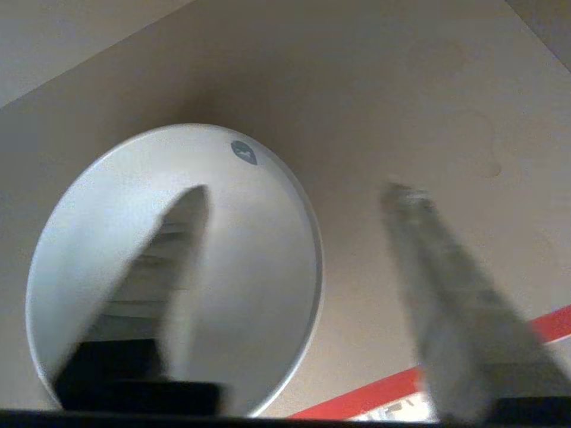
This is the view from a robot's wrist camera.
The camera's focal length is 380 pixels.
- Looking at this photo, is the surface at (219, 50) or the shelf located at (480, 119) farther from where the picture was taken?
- The surface at (219, 50).
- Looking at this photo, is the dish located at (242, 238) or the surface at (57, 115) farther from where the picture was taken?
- The surface at (57, 115).
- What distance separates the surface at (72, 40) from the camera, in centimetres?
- 24.4 centimetres.
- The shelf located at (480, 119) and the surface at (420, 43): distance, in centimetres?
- 5.5 centimetres.
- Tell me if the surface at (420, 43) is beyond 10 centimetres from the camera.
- Yes.
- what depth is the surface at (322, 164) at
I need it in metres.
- 0.201 metres.
